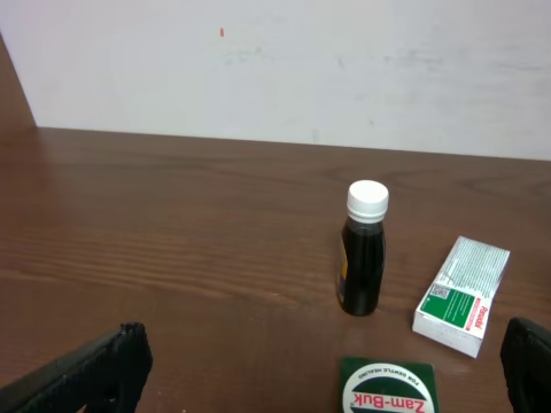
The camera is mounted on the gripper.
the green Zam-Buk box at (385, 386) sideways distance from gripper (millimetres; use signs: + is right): +44
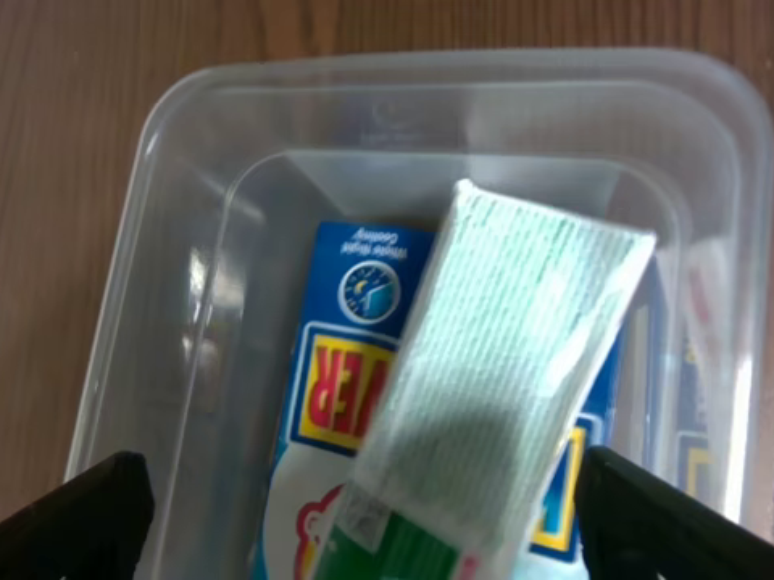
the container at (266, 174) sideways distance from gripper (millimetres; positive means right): -26
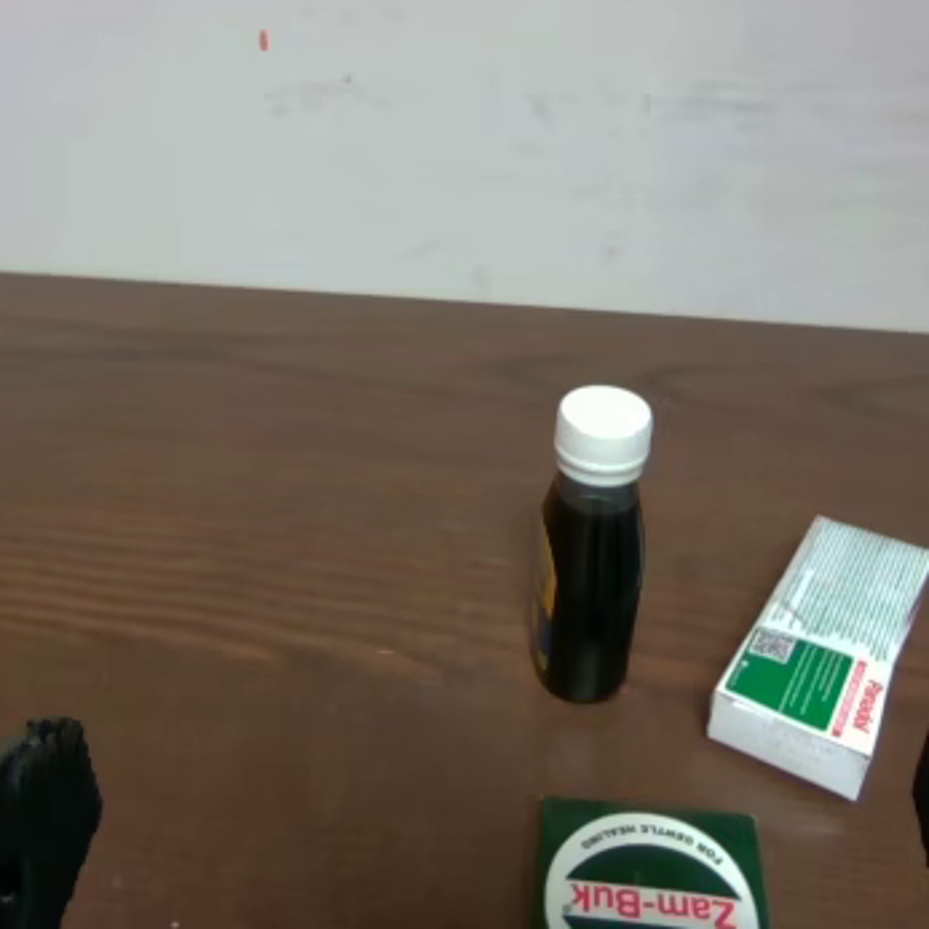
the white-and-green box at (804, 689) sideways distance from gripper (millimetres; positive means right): +106
